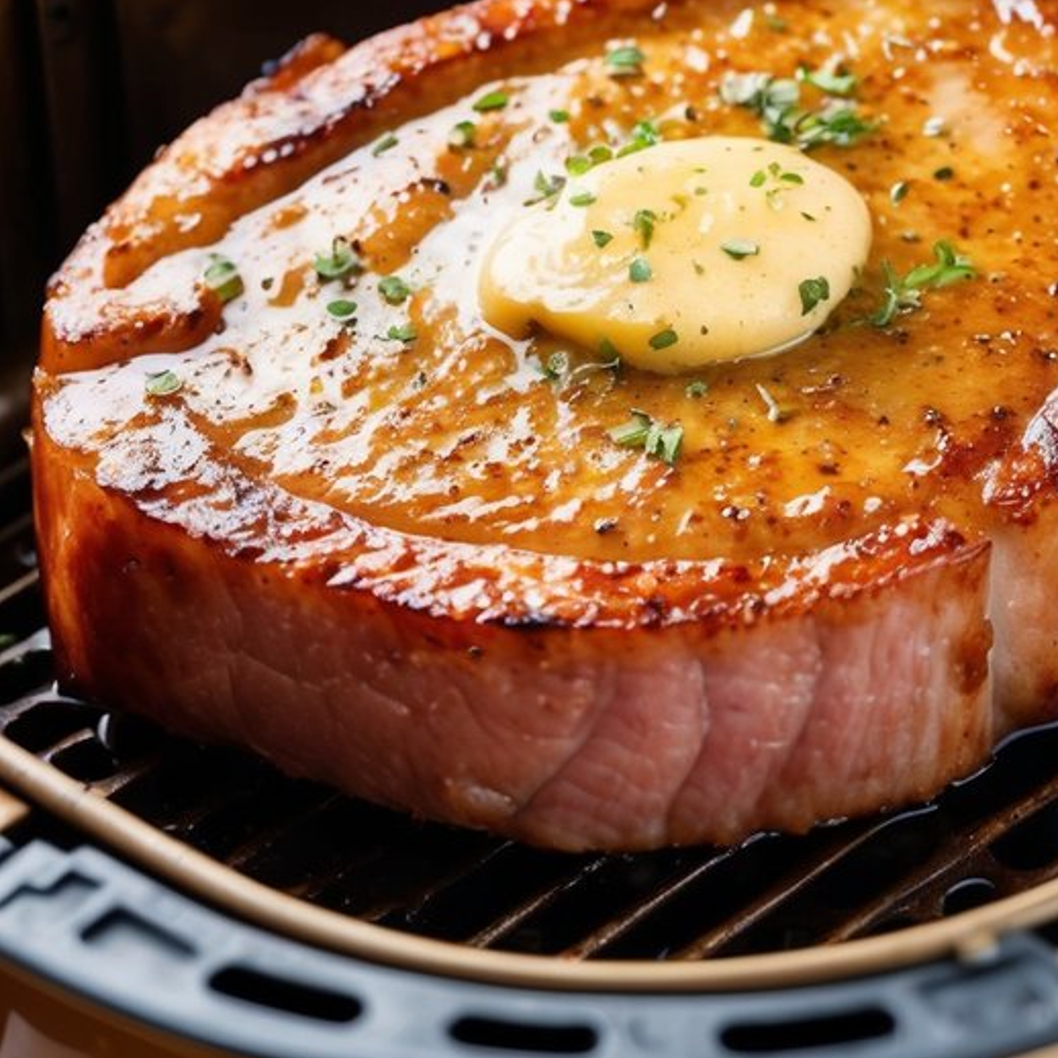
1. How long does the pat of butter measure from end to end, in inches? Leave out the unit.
1.9
